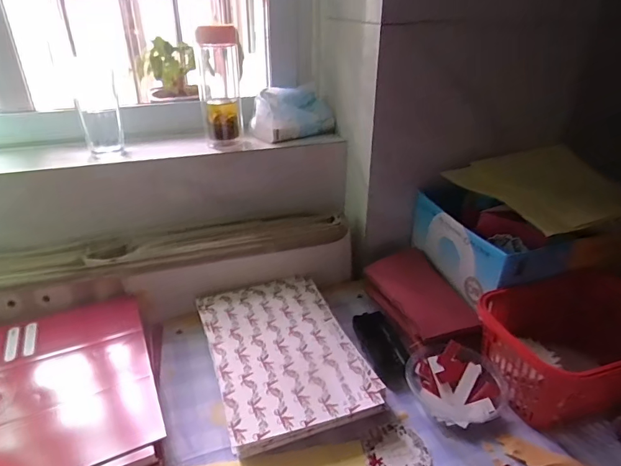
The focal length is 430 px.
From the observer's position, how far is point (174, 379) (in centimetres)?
57.7

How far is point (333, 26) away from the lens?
0.745m

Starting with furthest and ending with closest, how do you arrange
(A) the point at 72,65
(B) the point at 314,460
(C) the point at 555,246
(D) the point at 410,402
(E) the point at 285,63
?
(A) the point at 72,65
(E) the point at 285,63
(C) the point at 555,246
(D) the point at 410,402
(B) the point at 314,460

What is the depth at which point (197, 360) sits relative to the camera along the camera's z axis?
0.607 m

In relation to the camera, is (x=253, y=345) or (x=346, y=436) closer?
(x=346, y=436)

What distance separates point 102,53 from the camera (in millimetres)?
943

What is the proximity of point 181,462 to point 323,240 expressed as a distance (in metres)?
0.380

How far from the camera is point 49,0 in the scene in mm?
877

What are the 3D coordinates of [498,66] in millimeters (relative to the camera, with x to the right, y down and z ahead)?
(294, -259, 672)

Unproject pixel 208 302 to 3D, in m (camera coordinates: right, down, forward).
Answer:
(-0.154, 0.105, 0.651)

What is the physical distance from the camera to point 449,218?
2.109 ft

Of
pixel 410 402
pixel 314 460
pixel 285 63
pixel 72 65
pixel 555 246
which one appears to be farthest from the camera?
pixel 72 65

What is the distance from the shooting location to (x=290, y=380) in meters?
0.522

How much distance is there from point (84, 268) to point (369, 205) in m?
0.445

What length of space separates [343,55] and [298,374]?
1.628 feet

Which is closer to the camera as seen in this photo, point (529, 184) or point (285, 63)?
point (529, 184)

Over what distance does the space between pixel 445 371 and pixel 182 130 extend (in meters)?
0.545

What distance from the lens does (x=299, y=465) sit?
46.7 centimetres

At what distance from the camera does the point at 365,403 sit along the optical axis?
0.491m

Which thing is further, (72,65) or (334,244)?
(72,65)

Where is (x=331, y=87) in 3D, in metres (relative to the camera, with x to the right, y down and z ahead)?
(0.038, -0.265, 0.783)

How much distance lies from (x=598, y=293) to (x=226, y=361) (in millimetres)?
540

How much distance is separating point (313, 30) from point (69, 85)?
0.554 m
